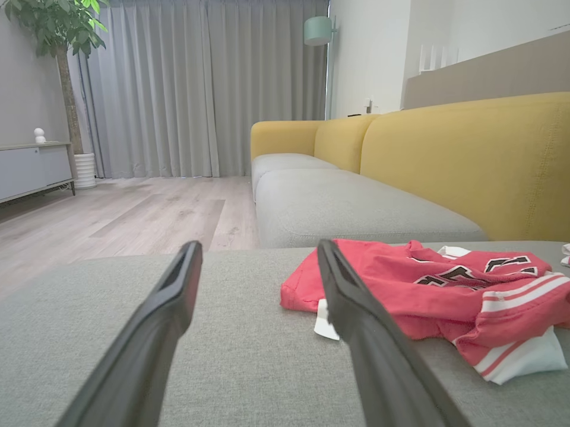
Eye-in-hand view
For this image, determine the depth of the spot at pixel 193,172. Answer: I'd say 3665 mm.
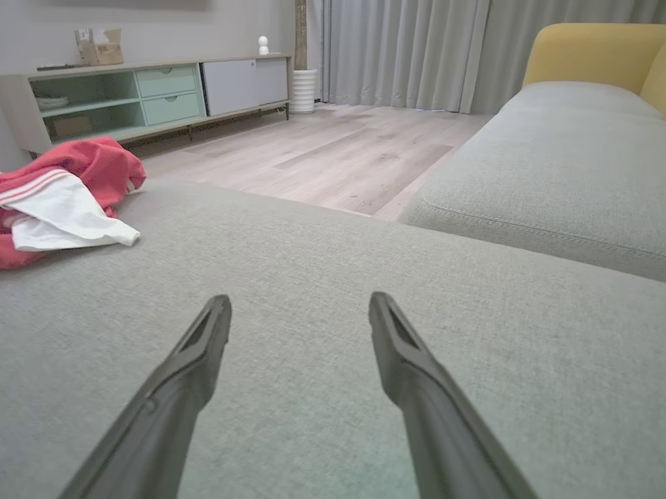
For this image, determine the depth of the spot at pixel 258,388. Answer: I'd say 181 mm.
